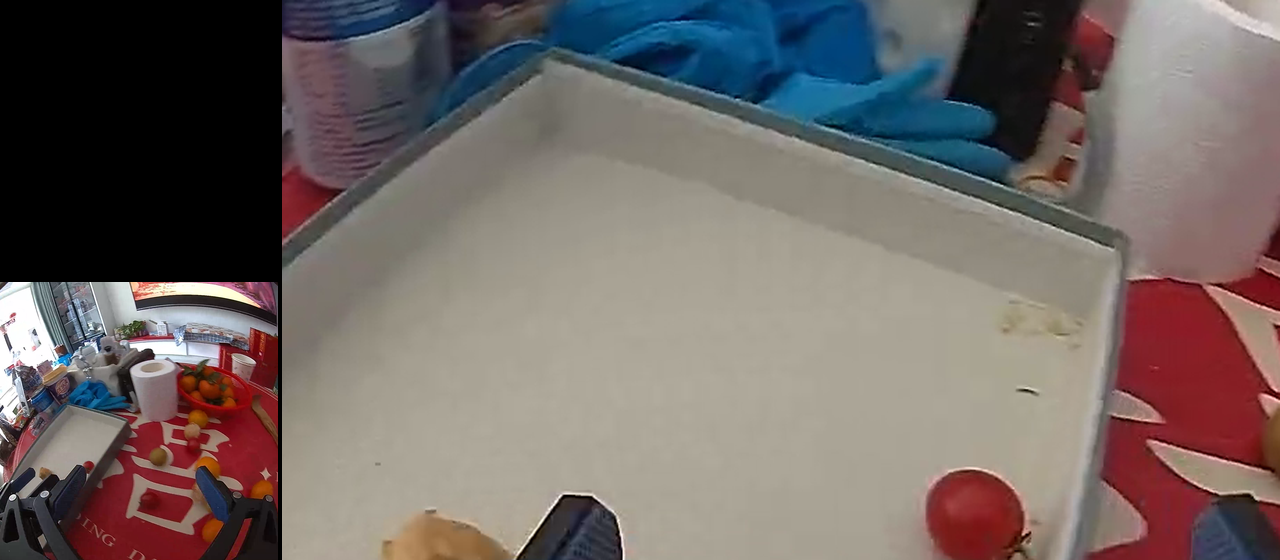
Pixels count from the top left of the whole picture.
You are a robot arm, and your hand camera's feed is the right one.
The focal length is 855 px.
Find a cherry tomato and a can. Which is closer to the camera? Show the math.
Cherry tomato: at (976, 518), depth ≈ 18.7 cm
Can: at (350, 2), depth ≈ 20.8 cm
Compare the depths: 18.7 < 20.8
Closer to the camera: cherry tomato
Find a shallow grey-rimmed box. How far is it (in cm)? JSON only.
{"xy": [1101, 391], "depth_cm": 20.1}
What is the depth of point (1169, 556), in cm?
20.7
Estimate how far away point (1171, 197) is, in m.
0.284
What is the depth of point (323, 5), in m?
0.203
